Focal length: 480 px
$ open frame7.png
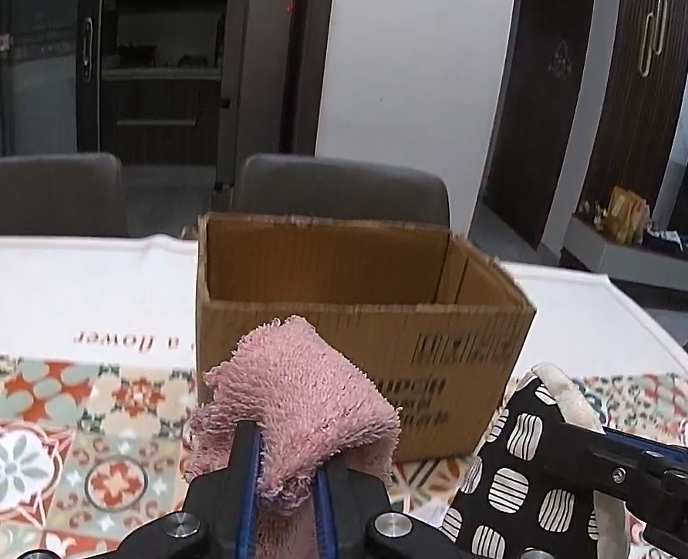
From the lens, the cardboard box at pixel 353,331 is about 0.3 m away.
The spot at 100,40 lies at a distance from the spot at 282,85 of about 0.6 m.
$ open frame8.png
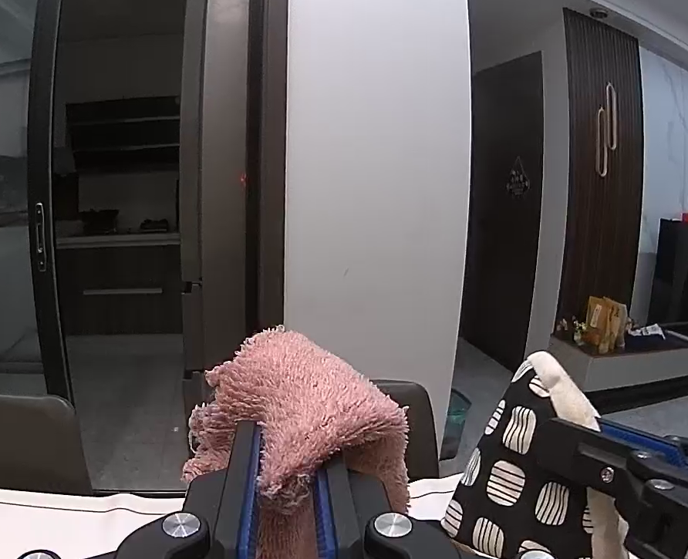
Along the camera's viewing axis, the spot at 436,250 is 1.5 m out.
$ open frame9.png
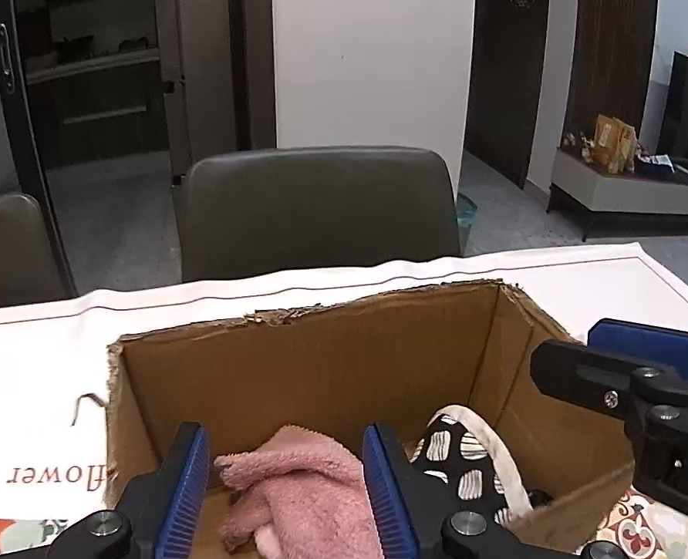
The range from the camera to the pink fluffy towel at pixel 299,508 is 0.2 m.
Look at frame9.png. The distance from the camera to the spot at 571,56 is 2.2 m.
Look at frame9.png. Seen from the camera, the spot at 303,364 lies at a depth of 0.3 m.
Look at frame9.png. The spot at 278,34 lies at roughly 1.1 m from the camera.
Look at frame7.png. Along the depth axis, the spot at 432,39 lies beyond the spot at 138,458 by 1.0 m.
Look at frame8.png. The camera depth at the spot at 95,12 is 2.5 m.
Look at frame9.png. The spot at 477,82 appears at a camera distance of 3.2 m.
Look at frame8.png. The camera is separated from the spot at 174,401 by 2.3 m.
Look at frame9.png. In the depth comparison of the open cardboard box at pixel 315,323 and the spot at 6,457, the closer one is the open cardboard box at pixel 315,323.
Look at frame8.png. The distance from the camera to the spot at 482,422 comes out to 2.3 m.
